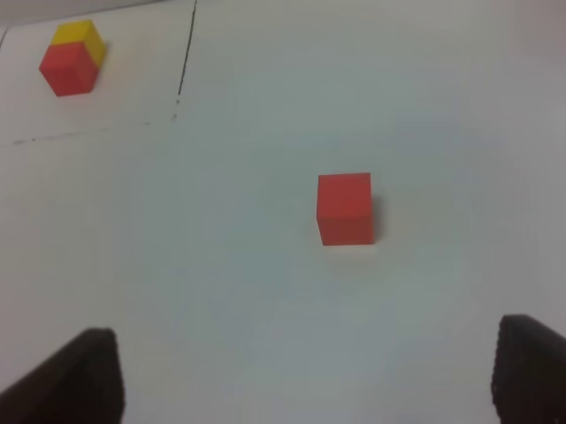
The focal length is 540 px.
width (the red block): 4.1 cm
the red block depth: 39.5 cm
